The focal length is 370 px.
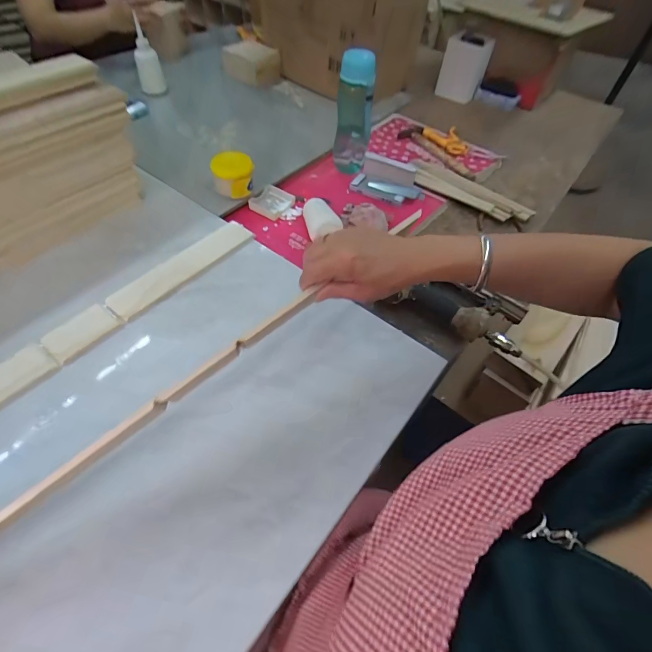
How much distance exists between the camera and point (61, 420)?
1.562 feet

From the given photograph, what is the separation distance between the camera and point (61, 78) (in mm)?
655

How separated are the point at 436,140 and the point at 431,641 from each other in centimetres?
108.0

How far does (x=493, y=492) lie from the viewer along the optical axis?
0.207 m

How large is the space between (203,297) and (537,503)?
525 millimetres

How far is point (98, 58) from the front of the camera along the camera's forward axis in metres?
0.966

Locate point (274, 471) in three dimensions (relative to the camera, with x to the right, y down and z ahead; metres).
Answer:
(-0.063, 0.179, 0.456)

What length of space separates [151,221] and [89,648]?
2.147 feet

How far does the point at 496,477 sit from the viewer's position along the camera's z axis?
211 mm

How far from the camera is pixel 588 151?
1038 mm

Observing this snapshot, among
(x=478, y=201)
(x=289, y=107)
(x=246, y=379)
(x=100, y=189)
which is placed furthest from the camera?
(x=289, y=107)

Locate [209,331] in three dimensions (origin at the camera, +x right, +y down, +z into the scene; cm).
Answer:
(-17.7, 0.9, 56.6)

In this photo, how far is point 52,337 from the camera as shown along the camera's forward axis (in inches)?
20.79

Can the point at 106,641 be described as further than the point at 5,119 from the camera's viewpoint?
No

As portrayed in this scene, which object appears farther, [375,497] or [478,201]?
[478,201]

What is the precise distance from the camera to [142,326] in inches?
21.84

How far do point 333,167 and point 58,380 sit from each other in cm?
72.1

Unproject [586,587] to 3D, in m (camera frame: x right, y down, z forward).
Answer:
(0.099, 0.100, 0.142)

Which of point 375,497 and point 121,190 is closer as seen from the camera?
point 375,497

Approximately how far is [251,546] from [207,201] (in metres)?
0.632

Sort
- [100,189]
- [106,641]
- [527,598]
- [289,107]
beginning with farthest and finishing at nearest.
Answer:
[289,107] → [100,189] → [106,641] → [527,598]

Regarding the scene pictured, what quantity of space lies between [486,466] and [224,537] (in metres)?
0.309

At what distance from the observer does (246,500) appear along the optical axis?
430 millimetres
